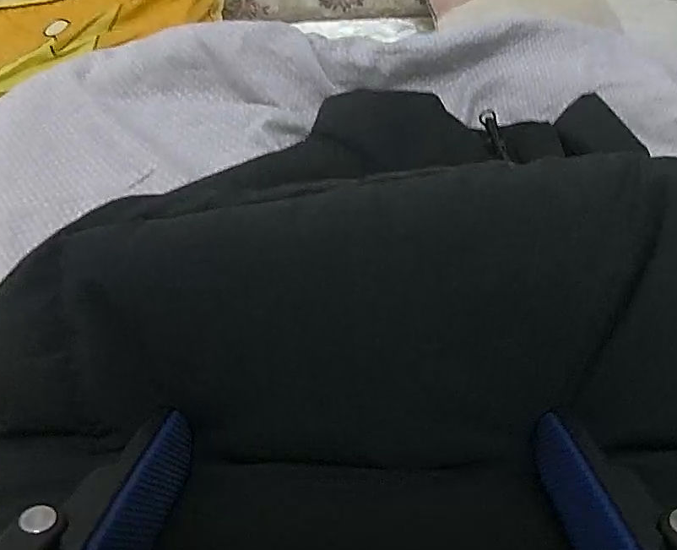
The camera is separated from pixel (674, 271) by 12 centimetres.
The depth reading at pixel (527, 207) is 12 centimetres.
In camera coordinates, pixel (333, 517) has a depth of 10 centimetres.
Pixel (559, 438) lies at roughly 10 centimetres from the camera.
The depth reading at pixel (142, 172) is 31 centimetres.
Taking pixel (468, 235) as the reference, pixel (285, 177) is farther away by 12 centimetres.
